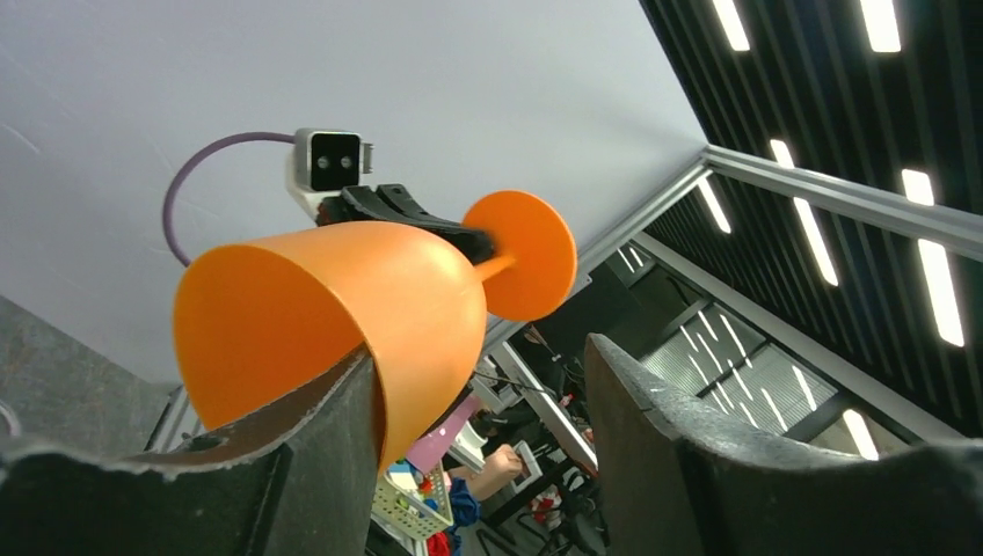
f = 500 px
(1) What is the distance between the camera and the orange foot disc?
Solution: 0.28 m
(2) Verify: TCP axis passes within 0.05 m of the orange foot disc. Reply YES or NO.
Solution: NO
